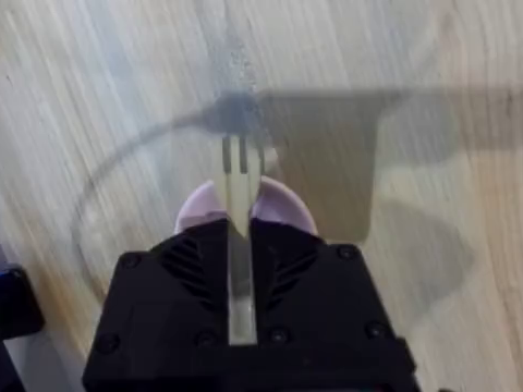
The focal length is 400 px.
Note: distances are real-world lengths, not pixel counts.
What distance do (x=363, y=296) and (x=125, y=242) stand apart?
162 millimetres

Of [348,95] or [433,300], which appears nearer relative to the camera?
[348,95]

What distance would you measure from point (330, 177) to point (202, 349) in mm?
135

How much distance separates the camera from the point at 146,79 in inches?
8.48

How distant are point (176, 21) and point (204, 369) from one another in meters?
0.177

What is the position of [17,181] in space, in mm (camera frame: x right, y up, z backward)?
(-153, 9, -239)

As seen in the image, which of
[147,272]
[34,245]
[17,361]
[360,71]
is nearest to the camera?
[147,272]

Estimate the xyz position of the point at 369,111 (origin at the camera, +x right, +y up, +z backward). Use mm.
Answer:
(55, 43, -206)

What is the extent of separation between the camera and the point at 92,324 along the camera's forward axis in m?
0.258

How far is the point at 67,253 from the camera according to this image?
0.247 metres

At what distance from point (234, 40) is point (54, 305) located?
0.205 metres

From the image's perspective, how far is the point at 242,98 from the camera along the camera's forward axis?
8.35 inches

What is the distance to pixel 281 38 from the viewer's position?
20.3 centimetres

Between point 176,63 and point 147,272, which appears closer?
point 147,272

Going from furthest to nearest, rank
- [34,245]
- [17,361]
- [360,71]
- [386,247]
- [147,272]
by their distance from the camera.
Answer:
1. [17,361]
2. [34,245]
3. [386,247]
4. [360,71]
5. [147,272]

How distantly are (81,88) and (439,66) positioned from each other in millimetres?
190

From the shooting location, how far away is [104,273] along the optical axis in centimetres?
24.8

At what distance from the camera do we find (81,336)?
261mm

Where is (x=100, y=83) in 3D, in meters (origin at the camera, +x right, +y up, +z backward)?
(-0.091, 0.064, -0.219)

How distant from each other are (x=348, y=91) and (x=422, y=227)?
8.3 cm

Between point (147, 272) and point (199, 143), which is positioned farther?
point (199, 143)

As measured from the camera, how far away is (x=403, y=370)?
98 mm

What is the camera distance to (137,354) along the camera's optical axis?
102 mm
